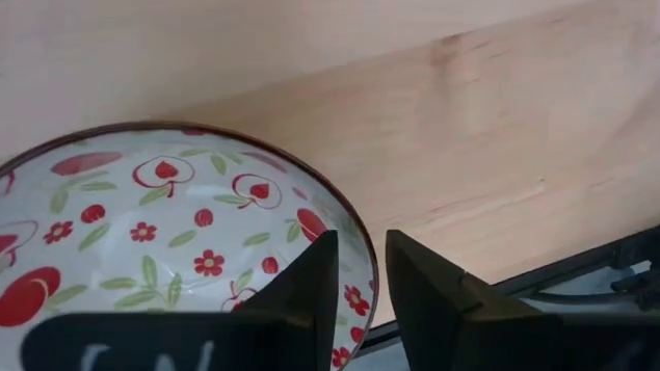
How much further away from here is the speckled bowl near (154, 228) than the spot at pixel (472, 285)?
Looks like 5.5 centimeters.
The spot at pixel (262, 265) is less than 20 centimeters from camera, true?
Yes.
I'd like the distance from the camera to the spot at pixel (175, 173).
12.3 centimeters, roughly.
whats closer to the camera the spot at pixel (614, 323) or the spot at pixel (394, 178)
The spot at pixel (614, 323) is in front.
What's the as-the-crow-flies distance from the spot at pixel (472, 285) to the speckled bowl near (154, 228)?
About 10.7 centimeters apart.
